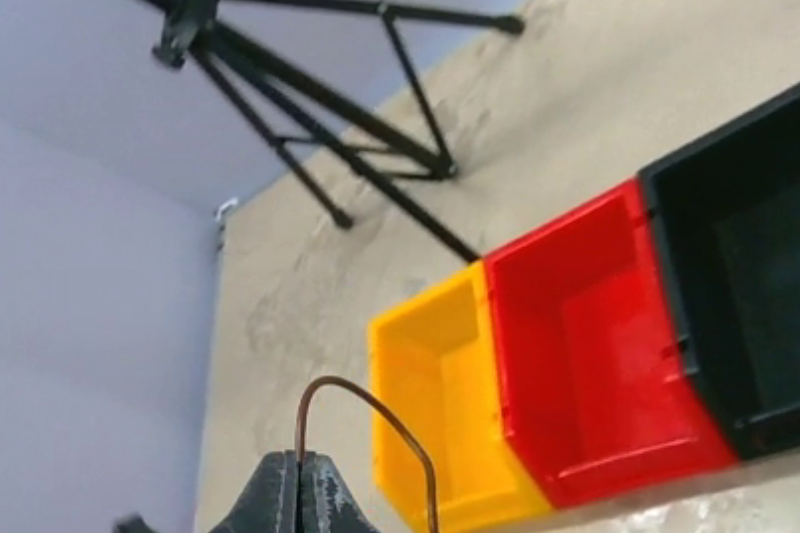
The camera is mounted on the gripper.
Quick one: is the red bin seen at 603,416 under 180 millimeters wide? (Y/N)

Y

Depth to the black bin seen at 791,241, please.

46.8 centimeters

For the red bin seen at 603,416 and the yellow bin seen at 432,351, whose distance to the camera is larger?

the yellow bin

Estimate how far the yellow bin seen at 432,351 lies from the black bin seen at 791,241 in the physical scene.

27.9 centimeters

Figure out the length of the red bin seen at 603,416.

18.1 centimeters

